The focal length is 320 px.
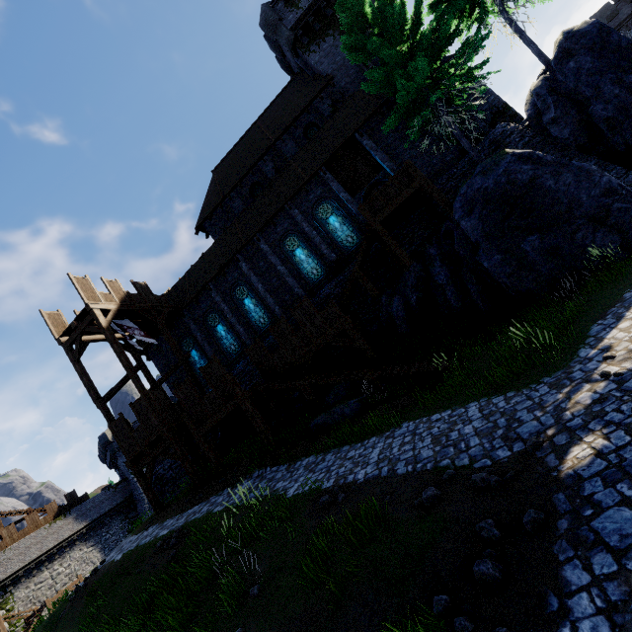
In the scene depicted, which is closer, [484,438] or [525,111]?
[484,438]

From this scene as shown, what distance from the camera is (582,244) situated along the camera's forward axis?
11.9 metres

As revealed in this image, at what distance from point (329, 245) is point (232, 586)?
17044 mm

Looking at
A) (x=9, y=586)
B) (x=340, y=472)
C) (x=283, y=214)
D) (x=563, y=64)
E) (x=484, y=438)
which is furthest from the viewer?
(x=9, y=586)

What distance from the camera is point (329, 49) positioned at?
76.1 feet

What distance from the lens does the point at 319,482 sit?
29.1ft

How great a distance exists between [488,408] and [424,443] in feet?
5.81

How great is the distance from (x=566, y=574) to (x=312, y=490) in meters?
6.25

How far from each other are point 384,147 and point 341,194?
3.70 meters

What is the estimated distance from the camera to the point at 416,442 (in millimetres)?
7965

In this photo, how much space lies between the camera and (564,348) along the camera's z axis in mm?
8156

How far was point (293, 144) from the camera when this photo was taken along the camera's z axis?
23.9 m

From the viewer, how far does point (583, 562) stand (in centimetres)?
317

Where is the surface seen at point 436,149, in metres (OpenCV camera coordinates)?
(6.91, -9.51, 18.06)

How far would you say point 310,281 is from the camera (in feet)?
67.7

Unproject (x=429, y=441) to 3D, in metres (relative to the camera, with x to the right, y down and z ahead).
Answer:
(2.73, 3.03, 7.62)

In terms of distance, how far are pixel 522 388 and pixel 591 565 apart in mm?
5085

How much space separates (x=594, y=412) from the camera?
5.09 metres

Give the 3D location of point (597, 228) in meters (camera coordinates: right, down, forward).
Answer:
(10.42, -3.23, 11.68)

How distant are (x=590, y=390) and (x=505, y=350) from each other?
5.13 metres

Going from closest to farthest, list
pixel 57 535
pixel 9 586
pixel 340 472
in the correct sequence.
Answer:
pixel 340 472 < pixel 9 586 < pixel 57 535

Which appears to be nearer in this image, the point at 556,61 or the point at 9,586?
the point at 556,61

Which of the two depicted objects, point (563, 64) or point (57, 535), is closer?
point (563, 64)
